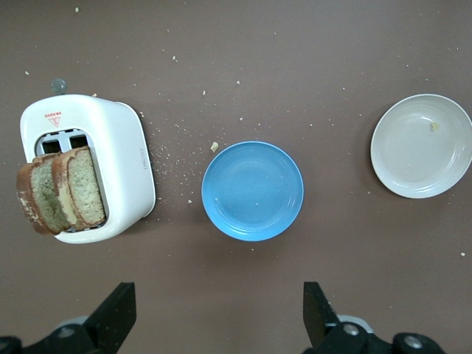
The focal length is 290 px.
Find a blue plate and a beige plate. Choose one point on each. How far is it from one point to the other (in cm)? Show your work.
Blue plate: at (252, 192), depth ≈ 57.7 cm
Beige plate: at (421, 145), depth ≈ 55.3 cm
Difference across the image ≈ 34.1 cm
Depth difference = 57.7 − 55.3 = 2.4 cm
Straight-line distance = √(difference across the image² + depth difference²) = √(34.1² + 2.4²) = 34.2 cm
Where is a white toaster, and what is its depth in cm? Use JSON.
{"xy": [122, 147], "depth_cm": 44.7}
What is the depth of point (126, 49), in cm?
54.1
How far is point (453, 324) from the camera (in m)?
0.619
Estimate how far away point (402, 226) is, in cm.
58.7
